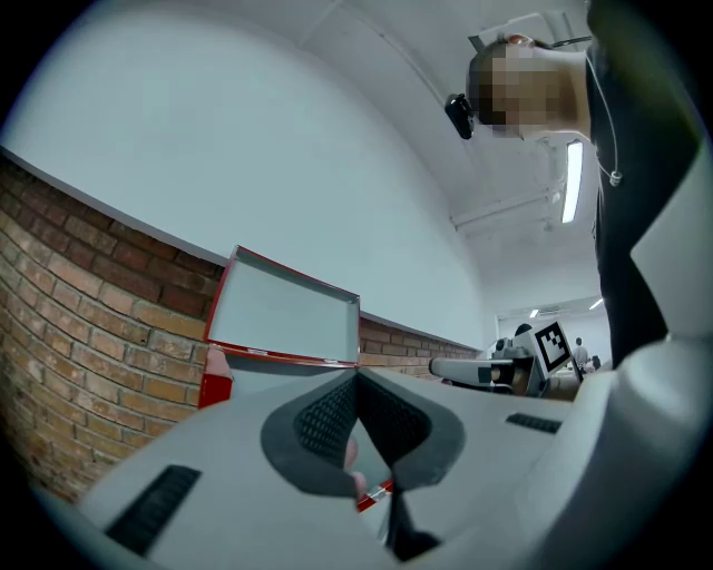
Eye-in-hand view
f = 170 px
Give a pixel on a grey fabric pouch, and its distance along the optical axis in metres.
not found
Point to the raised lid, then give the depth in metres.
(285, 313), 0.373 meters
